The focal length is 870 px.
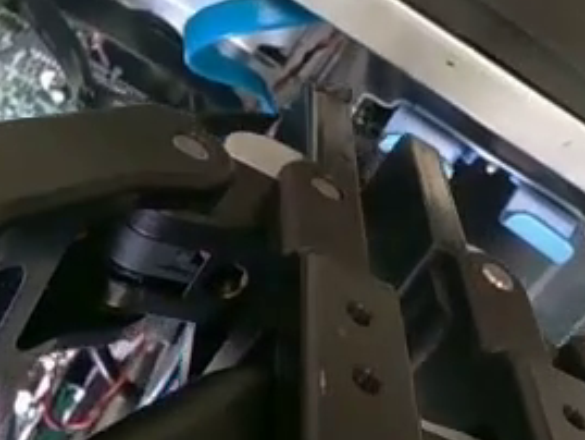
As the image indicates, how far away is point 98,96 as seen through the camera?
32.7 centimetres

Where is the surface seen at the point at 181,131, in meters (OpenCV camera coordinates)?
(-0.015, -0.012, 0.119)

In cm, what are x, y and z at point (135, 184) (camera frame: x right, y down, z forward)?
(-1.9, -0.4, 10.5)

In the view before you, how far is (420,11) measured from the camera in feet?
0.51

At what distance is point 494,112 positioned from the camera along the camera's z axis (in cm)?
16.2

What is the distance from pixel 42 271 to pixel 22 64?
0.829 ft

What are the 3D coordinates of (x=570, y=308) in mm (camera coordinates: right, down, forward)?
(65, 20, 198)

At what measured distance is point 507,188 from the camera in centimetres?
19.3

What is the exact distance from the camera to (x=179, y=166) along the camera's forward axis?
11.3 cm

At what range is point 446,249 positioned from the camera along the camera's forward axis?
0.13 m

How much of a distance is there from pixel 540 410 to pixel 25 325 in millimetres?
58

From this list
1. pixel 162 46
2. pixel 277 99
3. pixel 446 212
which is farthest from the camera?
pixel 162 46

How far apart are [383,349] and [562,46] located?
88mm

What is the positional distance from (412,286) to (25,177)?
6.0 centimetres

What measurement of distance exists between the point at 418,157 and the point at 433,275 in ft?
0.10

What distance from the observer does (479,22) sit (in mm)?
155

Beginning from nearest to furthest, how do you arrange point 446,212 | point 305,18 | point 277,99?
point 446,212 → point 305,18 → point 277,99

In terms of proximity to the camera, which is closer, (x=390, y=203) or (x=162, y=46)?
(x=390, y=203)

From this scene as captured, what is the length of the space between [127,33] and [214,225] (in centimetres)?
22.2

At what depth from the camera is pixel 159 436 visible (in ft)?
0.26

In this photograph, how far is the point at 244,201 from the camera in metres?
0.12

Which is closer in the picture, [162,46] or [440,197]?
[440,197]
